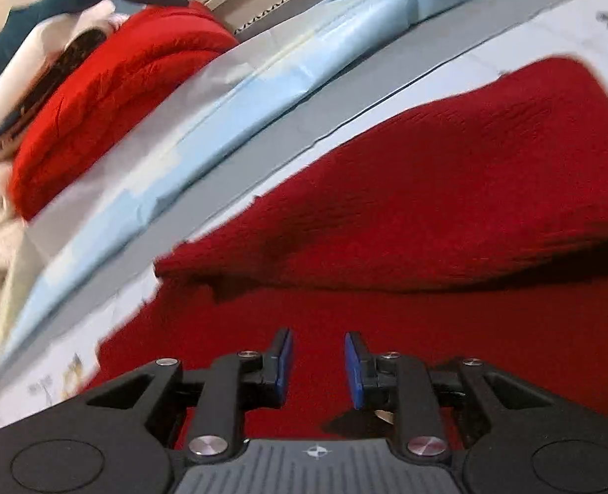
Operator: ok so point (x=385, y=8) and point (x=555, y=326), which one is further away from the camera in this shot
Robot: Point (x=385, y=8)
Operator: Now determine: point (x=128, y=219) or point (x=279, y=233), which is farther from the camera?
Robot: Point (x=128, y=219)
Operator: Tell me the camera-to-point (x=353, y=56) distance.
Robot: 43.4 cm
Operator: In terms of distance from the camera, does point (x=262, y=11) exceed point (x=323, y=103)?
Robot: Yes
